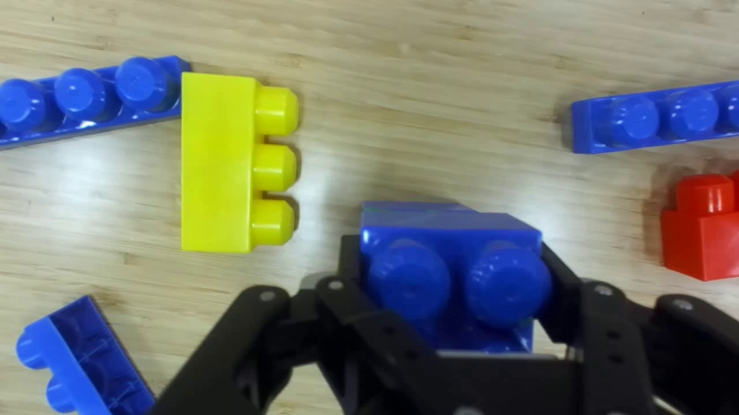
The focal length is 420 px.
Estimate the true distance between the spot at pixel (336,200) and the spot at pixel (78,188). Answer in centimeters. 16.0
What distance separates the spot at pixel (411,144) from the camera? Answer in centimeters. 26.2
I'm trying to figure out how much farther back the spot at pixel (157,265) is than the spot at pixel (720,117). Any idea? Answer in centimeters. 4.1
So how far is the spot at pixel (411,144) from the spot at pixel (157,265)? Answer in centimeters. 17.9
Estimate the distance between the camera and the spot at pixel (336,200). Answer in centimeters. 26.7
